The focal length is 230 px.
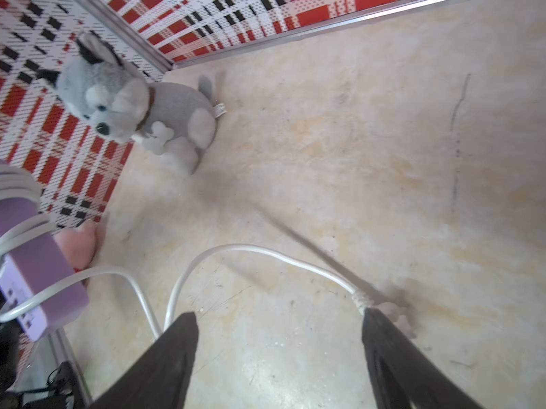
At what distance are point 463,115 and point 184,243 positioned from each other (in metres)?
0.433

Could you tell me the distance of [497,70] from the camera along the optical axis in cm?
22.9

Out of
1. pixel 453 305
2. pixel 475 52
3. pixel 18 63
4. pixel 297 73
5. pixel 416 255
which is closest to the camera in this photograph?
pixel 453 305

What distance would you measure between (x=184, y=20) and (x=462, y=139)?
0.639 metres

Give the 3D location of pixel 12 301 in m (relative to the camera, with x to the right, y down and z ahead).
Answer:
(-0.217, 0.075, 0.196)

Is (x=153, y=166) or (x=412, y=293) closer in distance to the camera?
(x=412, y=293)

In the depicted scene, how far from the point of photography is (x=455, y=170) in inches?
8.85

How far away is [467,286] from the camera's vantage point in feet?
0.644

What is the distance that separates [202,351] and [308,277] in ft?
0.622

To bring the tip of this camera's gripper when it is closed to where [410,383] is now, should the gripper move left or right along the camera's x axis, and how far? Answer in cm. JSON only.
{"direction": "right", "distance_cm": 3.6}

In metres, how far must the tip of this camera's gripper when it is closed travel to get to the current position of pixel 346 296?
0.175

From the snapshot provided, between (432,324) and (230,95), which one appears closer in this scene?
(432,324)

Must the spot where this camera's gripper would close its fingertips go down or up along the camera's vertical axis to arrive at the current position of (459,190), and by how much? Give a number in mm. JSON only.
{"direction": "up", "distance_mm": 62}

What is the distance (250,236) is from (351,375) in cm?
19.6

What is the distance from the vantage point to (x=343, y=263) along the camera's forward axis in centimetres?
25.8

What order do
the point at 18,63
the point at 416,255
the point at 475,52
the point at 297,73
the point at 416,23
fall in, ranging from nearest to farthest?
the point at 416,255
the point at 475,52
the point at 416,23
the point at 297,73
the point at 18,63

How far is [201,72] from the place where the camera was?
1.910 ft

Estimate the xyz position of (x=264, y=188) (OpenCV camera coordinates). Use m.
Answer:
(-0.012, -0.023, 0.354)

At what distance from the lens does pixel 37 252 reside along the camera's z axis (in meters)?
0.199

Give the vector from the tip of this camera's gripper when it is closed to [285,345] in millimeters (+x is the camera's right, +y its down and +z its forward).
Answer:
(12, 103, 172)

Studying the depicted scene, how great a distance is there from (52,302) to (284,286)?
22.1cm

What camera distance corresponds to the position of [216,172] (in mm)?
432

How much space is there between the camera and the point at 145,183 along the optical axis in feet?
1.872

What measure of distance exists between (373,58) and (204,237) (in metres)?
0.364

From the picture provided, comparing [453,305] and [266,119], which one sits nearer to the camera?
[453,305]

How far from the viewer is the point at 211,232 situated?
0.391 metres

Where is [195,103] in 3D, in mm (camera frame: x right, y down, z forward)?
(-146, -177, 432)
